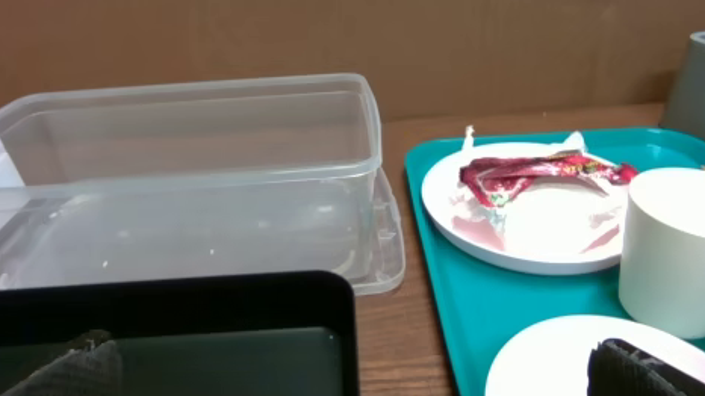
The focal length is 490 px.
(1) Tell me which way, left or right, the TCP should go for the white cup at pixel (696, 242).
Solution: To reach the white cup at pixel (696, 242), the hand has to go right.
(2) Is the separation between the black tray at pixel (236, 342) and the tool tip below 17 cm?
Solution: No.
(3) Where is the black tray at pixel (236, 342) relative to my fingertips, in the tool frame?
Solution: Using the gripper's own axes, the move from the fingertips to the black tray at pixel (236, 342) is 7.7 cm left, 15.7 cm down and 16.7 cm forward.
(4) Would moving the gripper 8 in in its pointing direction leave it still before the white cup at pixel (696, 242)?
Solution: No.
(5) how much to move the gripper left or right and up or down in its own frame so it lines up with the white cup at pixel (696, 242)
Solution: Aligning the claw with the white cup at pixel (696, 242) in the gripper's frame takes 17.6 cm right and 6.6 cm down.
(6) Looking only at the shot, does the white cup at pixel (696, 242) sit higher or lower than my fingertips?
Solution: The white cup at pixel (696, 242) is higher in the shot.
